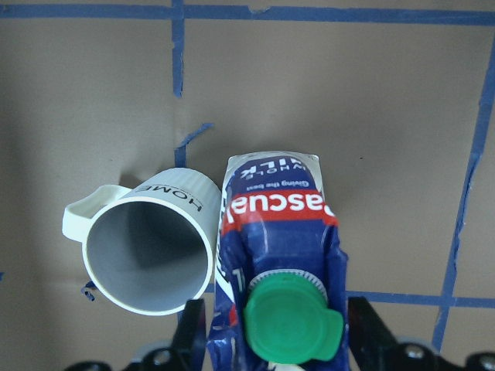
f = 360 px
[INFO] the cup depth from viewpoint: 30.8 centimeters
[INFO] sideways move to the cup: 9.9 centimeters to the left
